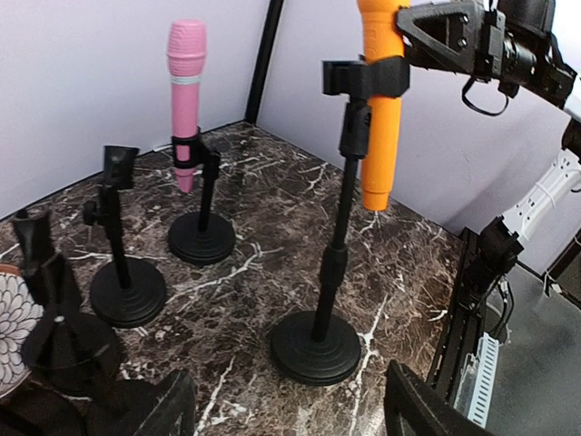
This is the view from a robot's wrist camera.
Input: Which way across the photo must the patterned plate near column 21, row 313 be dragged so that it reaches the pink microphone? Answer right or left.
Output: right
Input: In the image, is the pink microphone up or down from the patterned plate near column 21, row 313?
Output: up
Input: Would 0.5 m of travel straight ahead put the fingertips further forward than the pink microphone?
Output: yes
